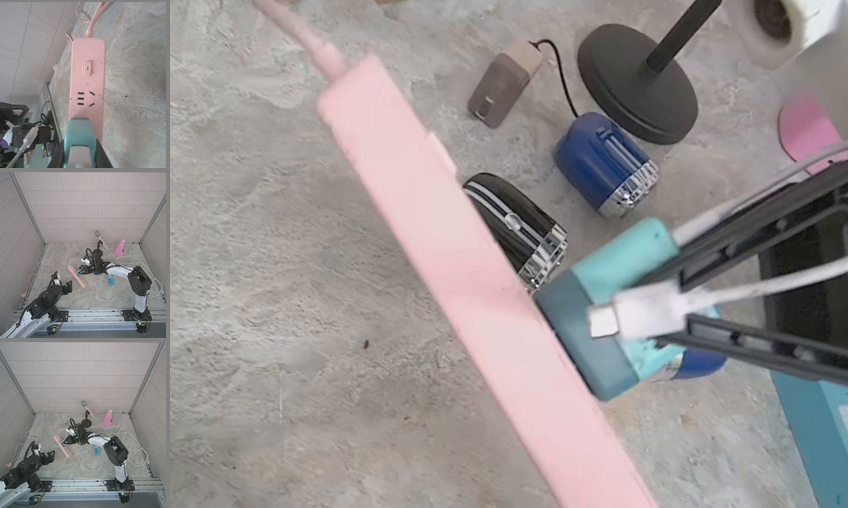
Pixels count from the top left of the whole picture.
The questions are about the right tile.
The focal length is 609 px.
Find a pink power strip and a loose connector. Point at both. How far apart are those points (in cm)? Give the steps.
Pink power strip: pixel (486, 326), depth ≈ 19.7 cm
Loose connector: pixel (636, 318), depth ≈ 18.3 cm
Difference in the image plane ≈ 4.4 cm
Depth difference = 19.7 - 18.3 = 1.4 cm
Total distance = sqrt(difference in the image plane^2 + depth difference^2) = sqrt(4.4^2 + 1.4^2) = 4.6 cm
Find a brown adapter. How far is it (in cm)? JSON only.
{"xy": [499, 78], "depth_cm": 39.2}
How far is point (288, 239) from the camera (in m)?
0.30
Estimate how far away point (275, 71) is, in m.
0.34
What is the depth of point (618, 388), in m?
0.20
